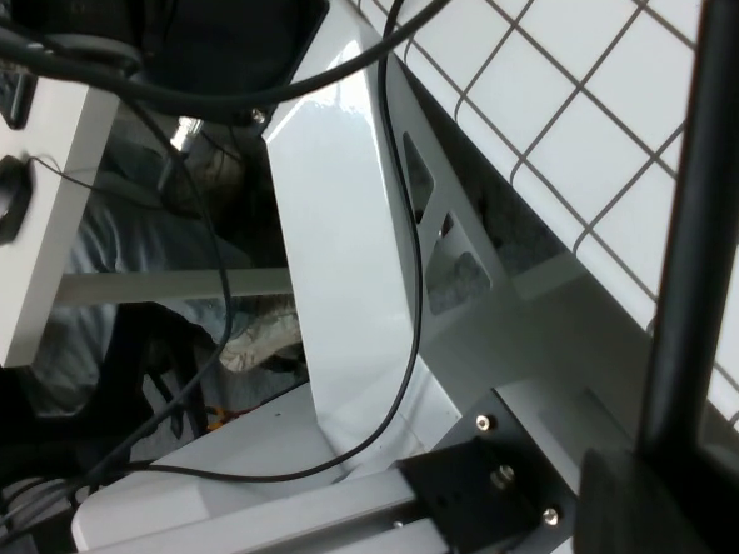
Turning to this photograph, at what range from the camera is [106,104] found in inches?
26.58

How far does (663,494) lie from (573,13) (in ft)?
0.878

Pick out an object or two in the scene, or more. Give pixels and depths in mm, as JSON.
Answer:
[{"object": "white frame post", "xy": [350, 233], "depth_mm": 453}]

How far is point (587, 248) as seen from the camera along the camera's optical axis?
330mm

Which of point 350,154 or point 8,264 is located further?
point 8,264

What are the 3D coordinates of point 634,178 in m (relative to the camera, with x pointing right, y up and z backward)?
(0.107, 0.040, -0.310)

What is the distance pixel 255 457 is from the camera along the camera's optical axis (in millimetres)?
512

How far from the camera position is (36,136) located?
29.41 inches

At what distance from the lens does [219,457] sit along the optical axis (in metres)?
0.512

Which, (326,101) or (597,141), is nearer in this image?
(597,141)

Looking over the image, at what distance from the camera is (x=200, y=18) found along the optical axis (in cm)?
41.9

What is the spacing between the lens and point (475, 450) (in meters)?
0.347

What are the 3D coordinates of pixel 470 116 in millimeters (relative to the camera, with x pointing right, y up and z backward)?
(49, 77, -368)

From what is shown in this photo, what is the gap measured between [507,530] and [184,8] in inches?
12.16

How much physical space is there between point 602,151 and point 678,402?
24.3cm

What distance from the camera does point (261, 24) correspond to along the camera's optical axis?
441 millimetres

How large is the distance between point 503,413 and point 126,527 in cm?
26.8

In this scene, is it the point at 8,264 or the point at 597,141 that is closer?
the point at 597,141
